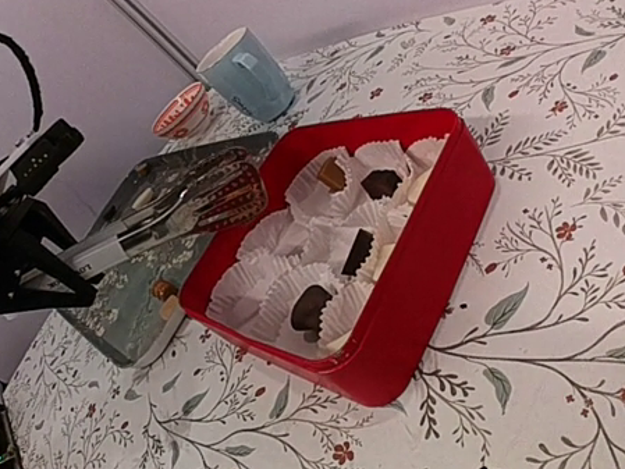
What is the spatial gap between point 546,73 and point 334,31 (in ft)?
1.257

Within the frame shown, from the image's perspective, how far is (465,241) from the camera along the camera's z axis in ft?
0.923

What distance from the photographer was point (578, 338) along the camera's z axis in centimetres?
21.0

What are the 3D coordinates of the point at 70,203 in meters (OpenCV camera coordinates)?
(-0.440, -0.061, 0.788)

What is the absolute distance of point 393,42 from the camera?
532 millimetres

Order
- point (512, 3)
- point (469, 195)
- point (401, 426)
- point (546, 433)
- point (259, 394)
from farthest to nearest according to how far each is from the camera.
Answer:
point (512, 3)
point (259, 394)
point (469, 195)
point (401, 426)
point (546, 433)

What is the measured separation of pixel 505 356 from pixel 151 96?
0.844 metres

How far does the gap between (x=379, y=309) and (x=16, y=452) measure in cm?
55.7

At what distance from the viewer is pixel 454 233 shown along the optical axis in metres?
0.273

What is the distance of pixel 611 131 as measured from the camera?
0.267m

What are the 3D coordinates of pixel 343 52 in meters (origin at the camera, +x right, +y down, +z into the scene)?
(0.044, -0.242, 0.602)

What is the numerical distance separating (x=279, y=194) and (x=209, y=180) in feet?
0.309

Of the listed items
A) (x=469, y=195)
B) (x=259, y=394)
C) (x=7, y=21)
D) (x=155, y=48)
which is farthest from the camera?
(x=155, y=48)

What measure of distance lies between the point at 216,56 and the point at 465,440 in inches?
20.30

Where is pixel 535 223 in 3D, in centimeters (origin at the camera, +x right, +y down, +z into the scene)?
(13.5, -0.8, 26.7)

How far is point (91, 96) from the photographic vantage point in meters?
0.800

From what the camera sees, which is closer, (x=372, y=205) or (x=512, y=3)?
(x=372, y=205)

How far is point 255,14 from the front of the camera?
698mm

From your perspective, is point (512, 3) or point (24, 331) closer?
point (512, 3)

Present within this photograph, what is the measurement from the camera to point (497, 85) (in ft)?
1.200

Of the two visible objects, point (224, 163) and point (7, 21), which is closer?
point (224, 163)

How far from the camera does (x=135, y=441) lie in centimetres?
36.8

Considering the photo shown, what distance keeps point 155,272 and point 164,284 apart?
0.225 feet
